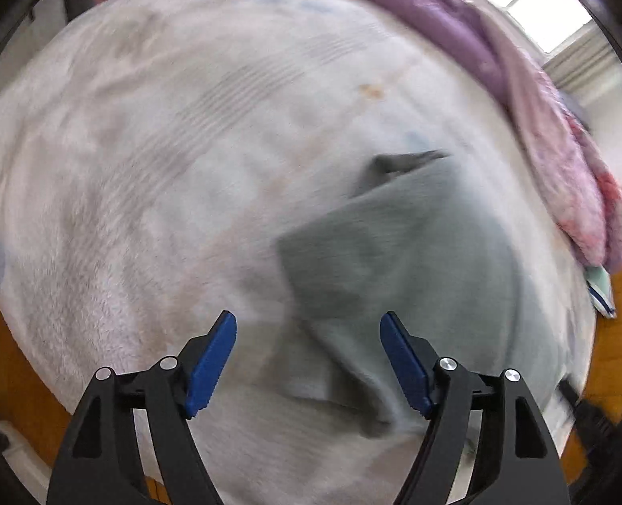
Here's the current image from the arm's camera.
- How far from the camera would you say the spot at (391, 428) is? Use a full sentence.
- In this image, the depth of the spot at (391, 428) is roughly 5.6 inches.
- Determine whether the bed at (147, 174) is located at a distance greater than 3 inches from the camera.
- Yep
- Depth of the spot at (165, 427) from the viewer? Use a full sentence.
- From the lens, the spot at (165, 427) is about 1.7 inches away.
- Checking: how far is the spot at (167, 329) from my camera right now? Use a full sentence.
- The spot at (167, 329) sits 5.0 inches from the camera.
